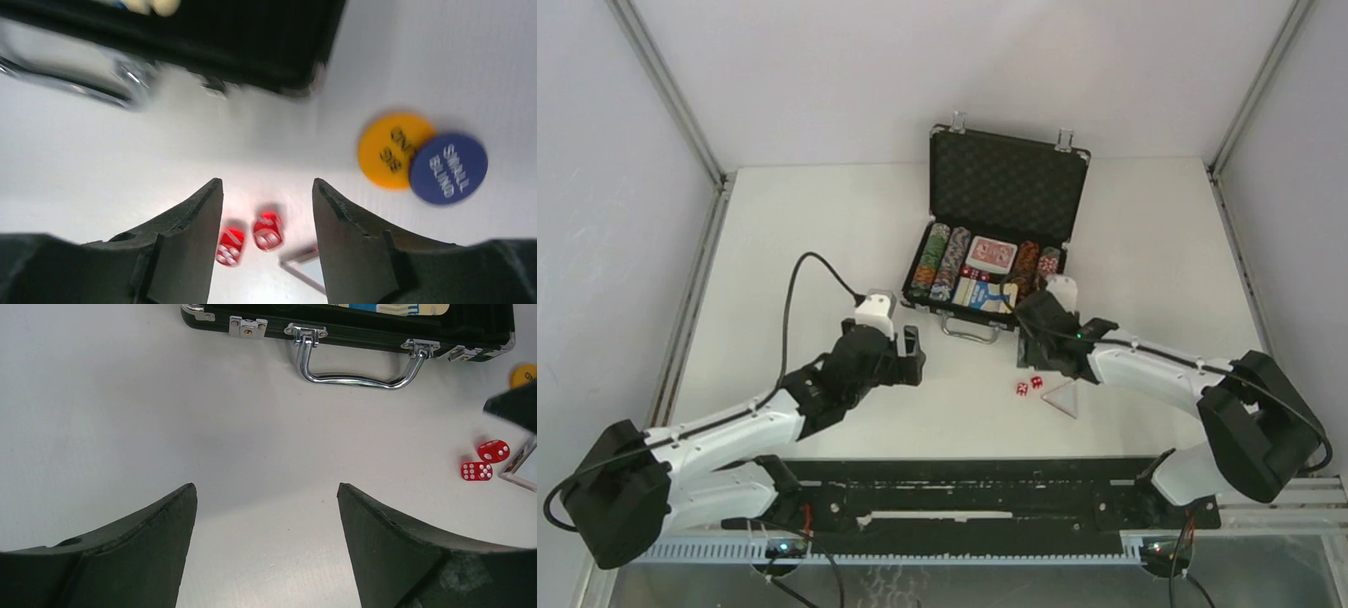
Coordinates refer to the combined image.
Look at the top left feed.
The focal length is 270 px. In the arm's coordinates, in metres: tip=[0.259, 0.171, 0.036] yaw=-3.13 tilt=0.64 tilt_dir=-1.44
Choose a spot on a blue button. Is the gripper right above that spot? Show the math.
Blue button: pixel (448, 167)
Going straight down, the gripper lands at: (272, 166)
Error right in the picture: about 0.106 m
Error up in the picture: about 0.005 m
Picture right, in the arm's axes = (cos(yaw), sin(yaw)) = (cos(-3.13), sin(-3.13)) = (-1.000, -0.012)
Picture up, in the arm's axes = (-sin(yaw), cos(yaw)) = (0.012, -1.000)
Move = error right * picture right + error up * picture up = 0.106 * (-1.000, -0.012) + 0.005 * (0.012, -1.000) = (-0.106, -0.006) m
Target = tip + move = (0.259, 0.171) + (-0.106, -0.006) = (0.153, 0.165) m
Length of the move = sqrt((-0.106)^2 + (-0.006)^2) = 0.106 m
Lined up (within 0.02 m)? 0.106 >= 0.02, so no
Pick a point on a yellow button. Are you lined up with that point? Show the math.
Yellow button: pixel (393, 150)
Going straight down, the gripper lands at: (272, 166)
Error right in the picture: about 0.074 m
Error up in the picture: about 0.013 m
Picture right, in the arm's axes = (cos(yaw), sin(yaw)) = (cos(-3.13), sin(-3.13)) = (-1.000, -0.012)
Picture up, in the arm's axes = (-sin(yaw), cos(yaw)) = (0.012, -1.000)
Move = error right * picture right + error up * picture up = 0.074 * (-1.000, -0.012) + 0.013 * (0.012, -1.000) = (-0.074, -0.014) m
Target = tip + move = (0.259, 0.171) + (-0.074, -0.014) = (0.185, 0.157) m
Length of the move = sqrt((-0.074)^2 + (-0.014)^2) = 0.075 m
Lined up (within 0.02 m)? 0.075 >= 0.02, so no
